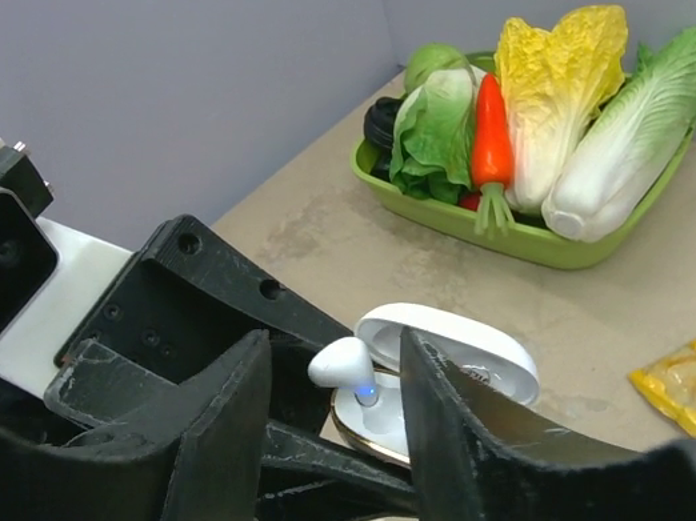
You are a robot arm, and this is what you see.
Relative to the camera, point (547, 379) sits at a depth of 50.2 centimetres.
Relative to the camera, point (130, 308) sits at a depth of 17.1 centimetres.
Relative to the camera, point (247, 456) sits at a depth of 10.0 centimetres.
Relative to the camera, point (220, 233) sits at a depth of 77.9 centimetres.
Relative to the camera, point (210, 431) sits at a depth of 7.6 centimetres.
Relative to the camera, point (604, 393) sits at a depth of 47.8 centimetres.
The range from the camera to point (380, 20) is 89.9 centimetres.
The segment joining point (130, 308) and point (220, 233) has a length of 62.3 centimetres.
